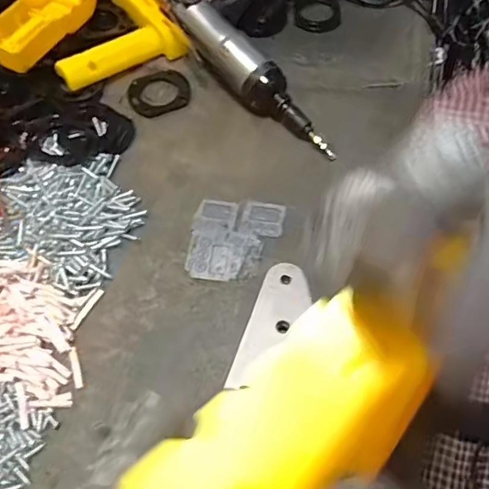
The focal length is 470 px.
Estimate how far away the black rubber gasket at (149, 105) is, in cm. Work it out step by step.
Opposite edges: (129, 103), (189, 83)
Real span ~ 6.1 cm
Span in pixels = sqrt((189 - 129)**2 + (103 - 83)**2) = 63 px
Depth = focal length * real span / span in pixels = 470 * 6.1 / 63 = 45.5 cm
